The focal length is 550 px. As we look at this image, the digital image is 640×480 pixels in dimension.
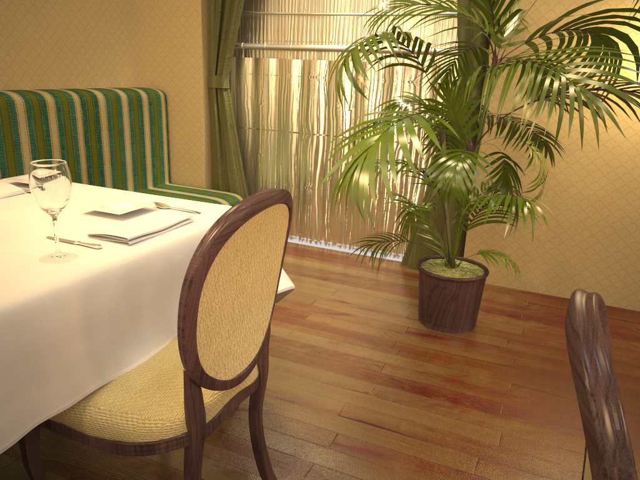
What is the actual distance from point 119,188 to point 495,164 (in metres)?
2.36

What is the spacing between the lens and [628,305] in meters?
3.06

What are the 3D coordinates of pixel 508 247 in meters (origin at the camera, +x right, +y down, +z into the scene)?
(1.10, 0.04, 3.25)

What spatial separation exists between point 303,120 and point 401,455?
8.19ft

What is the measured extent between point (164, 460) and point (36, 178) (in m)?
1.00

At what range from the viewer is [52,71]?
3.24 metres

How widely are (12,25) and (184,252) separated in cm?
226

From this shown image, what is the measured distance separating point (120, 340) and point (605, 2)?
276 cm

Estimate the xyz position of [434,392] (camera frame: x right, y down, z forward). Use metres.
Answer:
(0.45, 0.60, 2.20)

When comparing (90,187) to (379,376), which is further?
(379,376)

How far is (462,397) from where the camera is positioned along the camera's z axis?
7.12 feet

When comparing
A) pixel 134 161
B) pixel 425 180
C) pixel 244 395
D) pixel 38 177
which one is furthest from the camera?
pixel 134 161

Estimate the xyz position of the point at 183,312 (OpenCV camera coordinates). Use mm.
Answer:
(-264, 140, 1073)

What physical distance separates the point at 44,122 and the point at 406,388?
2370 mm

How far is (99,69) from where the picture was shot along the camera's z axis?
140 inches

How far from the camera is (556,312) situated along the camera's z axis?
2991 mm

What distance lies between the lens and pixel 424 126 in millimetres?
2023

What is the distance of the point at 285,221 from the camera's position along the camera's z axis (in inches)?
53.5

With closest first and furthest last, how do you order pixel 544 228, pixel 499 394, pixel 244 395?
1. pixel 244 395
2. pixel 499 394
3. pixel 544 228

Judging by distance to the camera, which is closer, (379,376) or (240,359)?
(240,359)

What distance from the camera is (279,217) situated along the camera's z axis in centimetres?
130

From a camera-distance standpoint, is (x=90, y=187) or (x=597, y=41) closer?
(x=90, y=187)

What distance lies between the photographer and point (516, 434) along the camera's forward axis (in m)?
1.96
